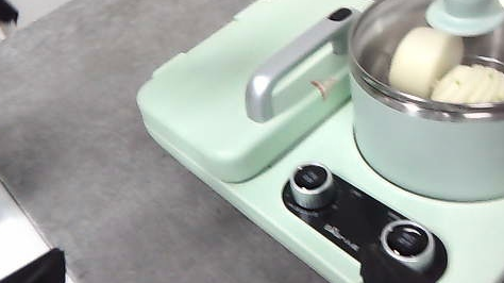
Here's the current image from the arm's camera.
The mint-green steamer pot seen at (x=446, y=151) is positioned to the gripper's right.
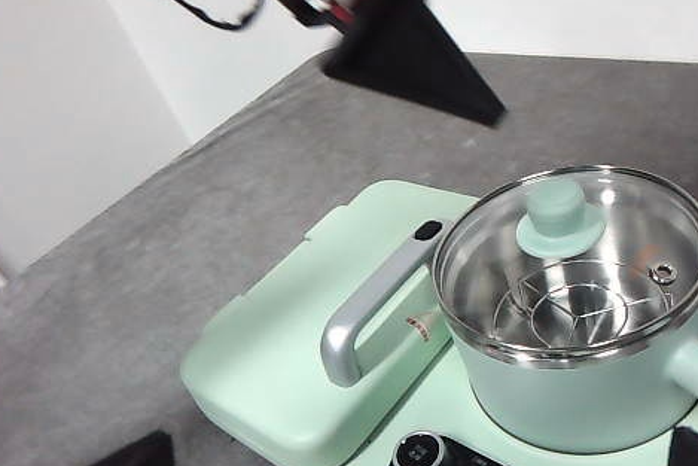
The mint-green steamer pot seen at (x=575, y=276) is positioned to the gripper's right.
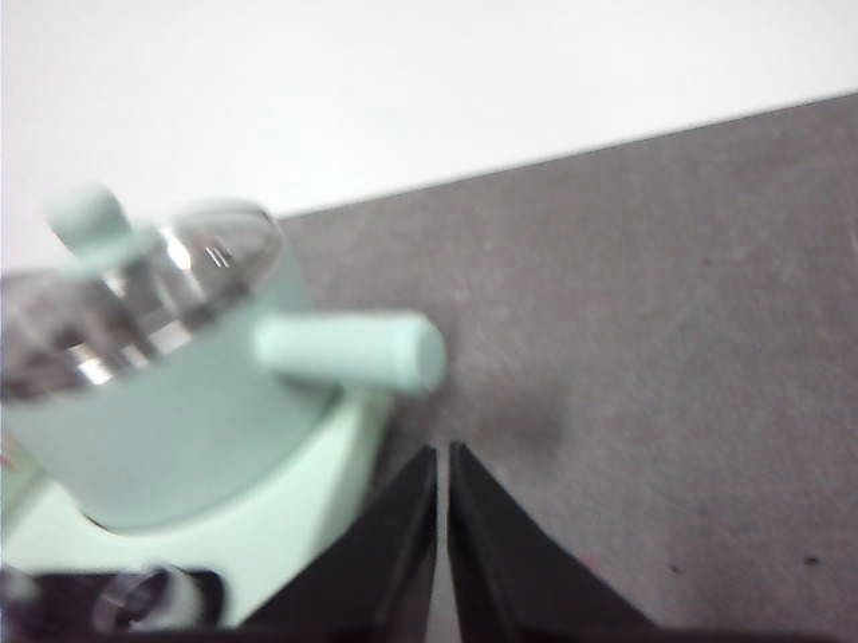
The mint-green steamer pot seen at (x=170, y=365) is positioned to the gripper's left.
